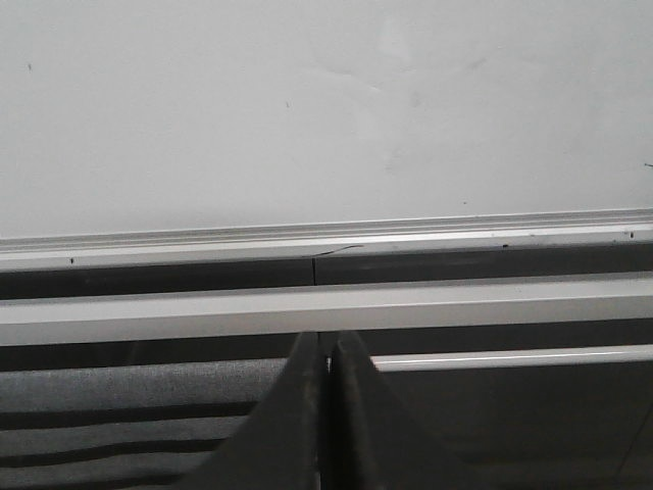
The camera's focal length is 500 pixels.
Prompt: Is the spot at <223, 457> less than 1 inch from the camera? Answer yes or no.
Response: No

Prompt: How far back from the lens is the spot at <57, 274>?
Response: 10.4 inches

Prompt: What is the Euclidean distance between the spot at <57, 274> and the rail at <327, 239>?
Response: 5.6 inches

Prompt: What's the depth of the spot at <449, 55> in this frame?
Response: 8.3 inches

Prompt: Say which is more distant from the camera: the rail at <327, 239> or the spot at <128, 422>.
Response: The spot at <128, 422>

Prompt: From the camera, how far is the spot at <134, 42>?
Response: 8.3 inches

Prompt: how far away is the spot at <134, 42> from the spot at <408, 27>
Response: 4.4 inches

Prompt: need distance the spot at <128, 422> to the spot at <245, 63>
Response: 9.1 inches

